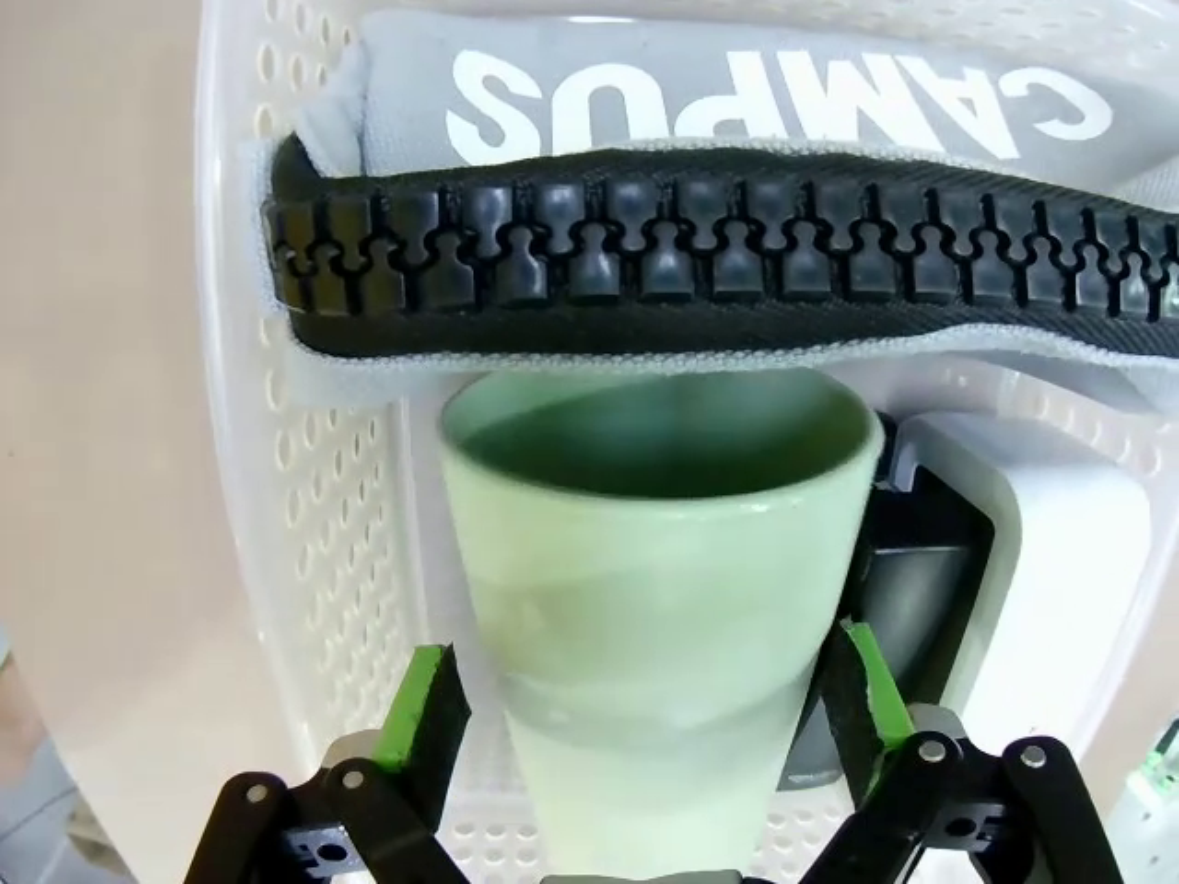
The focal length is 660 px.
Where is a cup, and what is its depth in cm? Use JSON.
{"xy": [654, 590], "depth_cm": 10.4}
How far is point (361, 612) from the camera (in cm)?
21.5
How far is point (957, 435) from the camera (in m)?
0.15
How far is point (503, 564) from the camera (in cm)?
11.2
